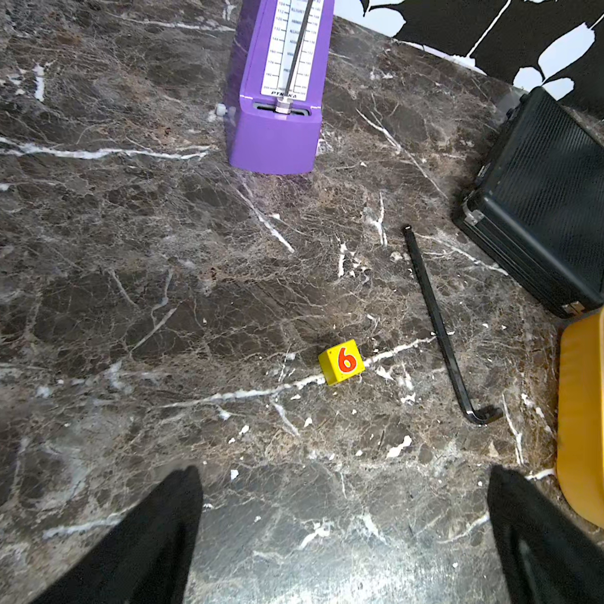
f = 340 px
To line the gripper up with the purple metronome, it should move 55mm left and 134mm up.
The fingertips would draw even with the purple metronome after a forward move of 266mm.
